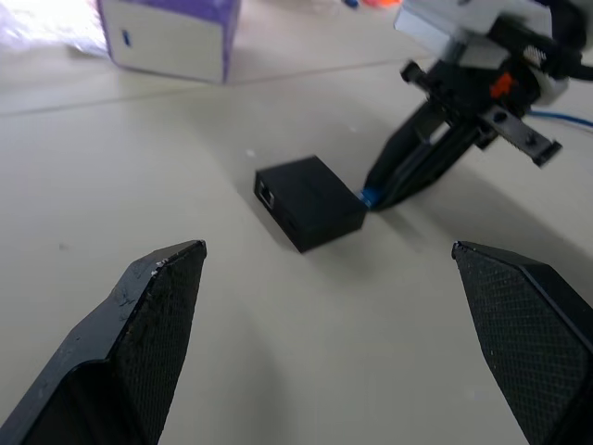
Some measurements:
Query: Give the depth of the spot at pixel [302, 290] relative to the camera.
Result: about 6.3 in
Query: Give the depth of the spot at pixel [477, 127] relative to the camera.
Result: about 7.2 in
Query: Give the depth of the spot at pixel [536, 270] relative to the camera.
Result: about 2.8 in
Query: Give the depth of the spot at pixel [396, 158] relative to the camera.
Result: about 8.1 in
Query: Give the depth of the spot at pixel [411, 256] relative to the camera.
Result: about 7.3 in
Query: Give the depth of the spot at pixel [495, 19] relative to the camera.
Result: about 5.7 in
